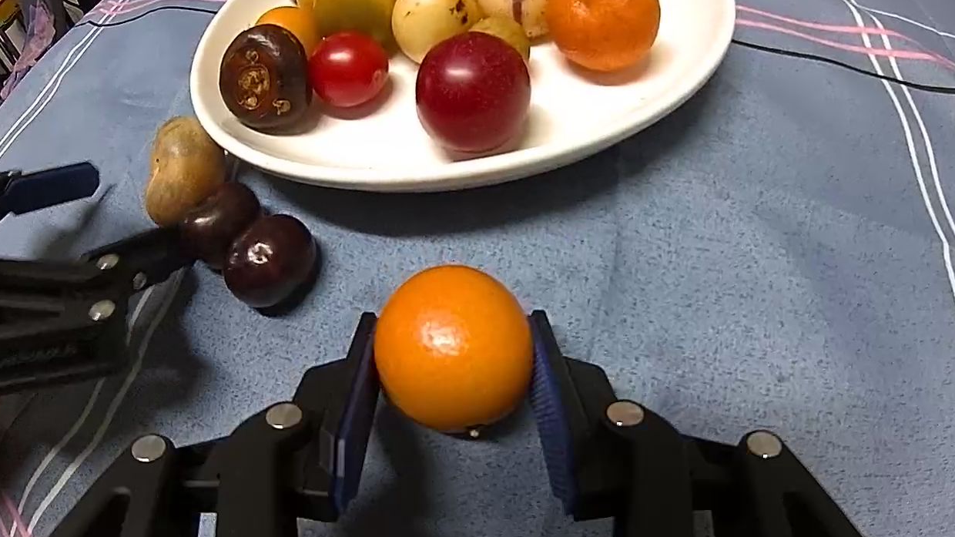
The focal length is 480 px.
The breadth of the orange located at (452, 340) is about 0.035 m.
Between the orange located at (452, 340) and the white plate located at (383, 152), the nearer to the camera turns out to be the orange.
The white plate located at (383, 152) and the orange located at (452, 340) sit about 0.095 m from each other.
